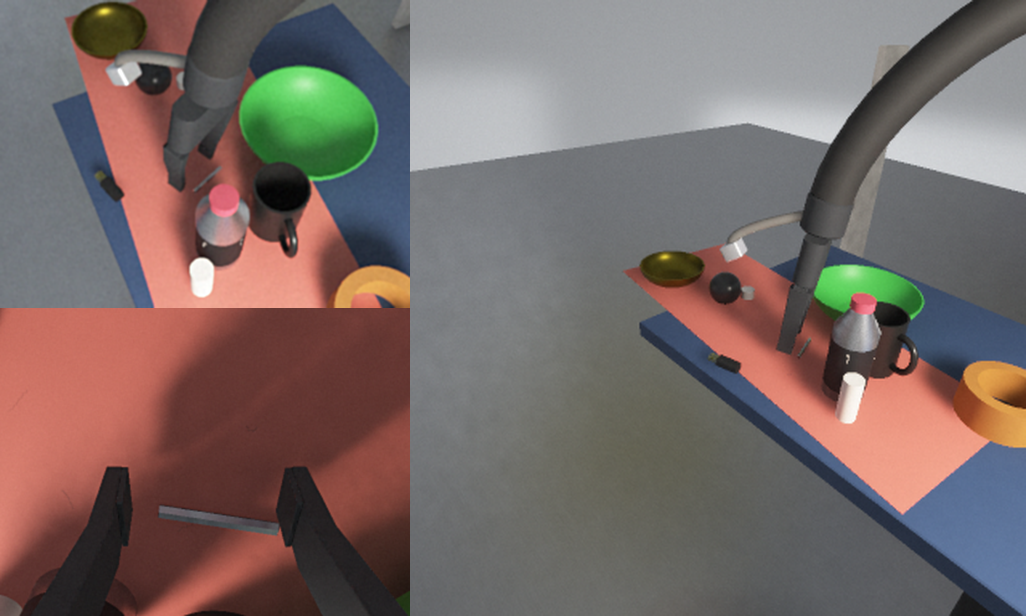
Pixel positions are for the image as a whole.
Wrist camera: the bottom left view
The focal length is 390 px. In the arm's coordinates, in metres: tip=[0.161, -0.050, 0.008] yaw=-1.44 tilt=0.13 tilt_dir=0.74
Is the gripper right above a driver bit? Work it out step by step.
Driver bit: pixel (219, 519)
Going straight down, the gripper lands at: (205, 469)
Error right in the picture ≈ 0.006 m
Error up in the picture ≈ -0.023 m
Picture right, in the arm's axes = (cos(yaw), sin(yaw)) = (cos(-1.44), sin(-1.44)) = (0.130, -0.991)
Picture up, in the arm's axes = (-sin(yaw), cos(yaw)) = (0.991, 0.130)
Move = error right × picture right + error up × picture up = 0.006 × (0.130, -0.991) + (-0.023) × (0.991, 0.130) = (-0.022, -0.009) m
Target = tip + move = (0.161, -0.050) + (-0.022, -0.009) = (0.139, -0.059) m
Length of the move = √((-0.022)² + (-0.009)²) = 0.024 m
Lined up (within 0.02 m)? 0.024 ≥ 0.02, so no
